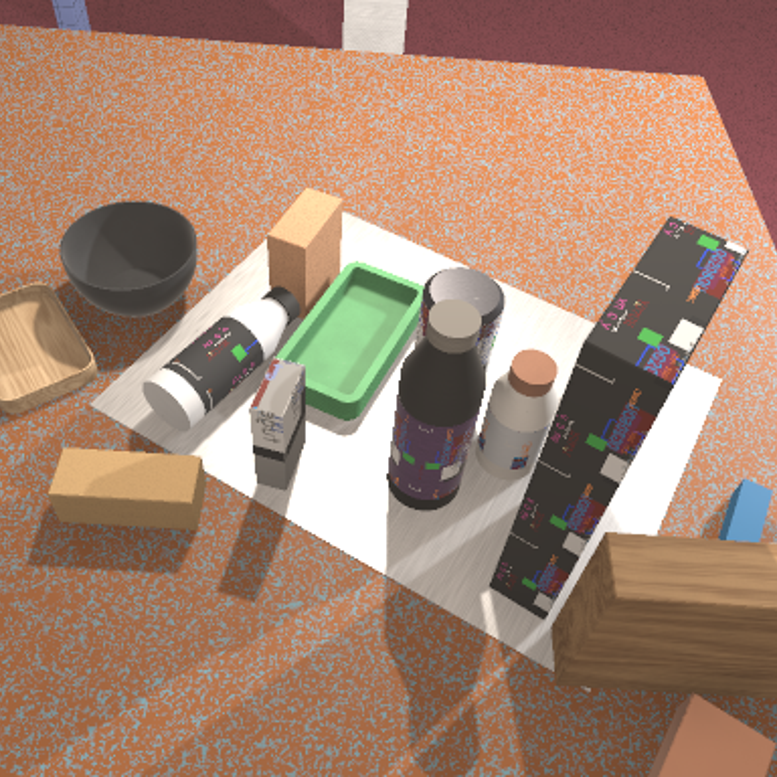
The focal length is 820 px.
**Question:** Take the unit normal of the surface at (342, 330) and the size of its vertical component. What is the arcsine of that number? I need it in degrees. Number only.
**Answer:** 90

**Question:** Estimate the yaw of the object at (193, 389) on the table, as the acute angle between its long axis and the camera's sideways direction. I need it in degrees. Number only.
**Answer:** 55

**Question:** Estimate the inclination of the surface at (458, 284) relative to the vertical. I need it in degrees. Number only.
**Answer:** 90

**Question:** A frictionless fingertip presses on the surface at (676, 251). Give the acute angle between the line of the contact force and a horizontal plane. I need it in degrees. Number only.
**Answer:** 90

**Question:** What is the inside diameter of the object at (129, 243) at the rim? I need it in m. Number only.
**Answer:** 0.10

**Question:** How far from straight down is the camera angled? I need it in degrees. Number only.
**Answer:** 39

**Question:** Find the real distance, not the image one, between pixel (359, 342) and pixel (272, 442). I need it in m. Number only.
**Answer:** 0.15

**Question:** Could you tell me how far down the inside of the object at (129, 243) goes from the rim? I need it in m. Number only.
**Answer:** 0.05

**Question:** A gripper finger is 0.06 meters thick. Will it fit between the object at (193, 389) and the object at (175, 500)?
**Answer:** No

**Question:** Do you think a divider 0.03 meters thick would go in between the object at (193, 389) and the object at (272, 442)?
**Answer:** Yes

